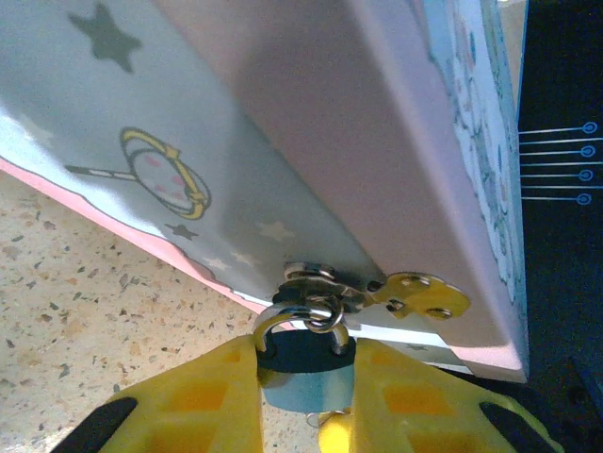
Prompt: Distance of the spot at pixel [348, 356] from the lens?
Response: Approximately 0.087 m.

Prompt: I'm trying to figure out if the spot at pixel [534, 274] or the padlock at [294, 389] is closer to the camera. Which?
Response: The padlock at [294, 389].

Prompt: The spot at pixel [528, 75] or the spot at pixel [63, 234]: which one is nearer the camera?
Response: The spot at pixel [63, 234].

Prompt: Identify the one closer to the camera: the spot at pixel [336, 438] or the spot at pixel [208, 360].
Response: The spot at pixel [208, 360].

